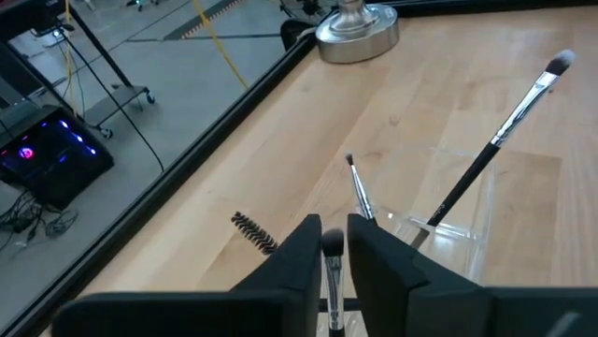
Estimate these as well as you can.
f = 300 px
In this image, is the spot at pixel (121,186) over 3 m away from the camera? No
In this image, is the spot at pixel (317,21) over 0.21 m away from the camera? Yes
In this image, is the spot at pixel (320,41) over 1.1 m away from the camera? No
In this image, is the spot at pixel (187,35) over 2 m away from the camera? Yes
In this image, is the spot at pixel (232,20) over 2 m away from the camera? Yes
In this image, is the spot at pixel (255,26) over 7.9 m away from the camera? No
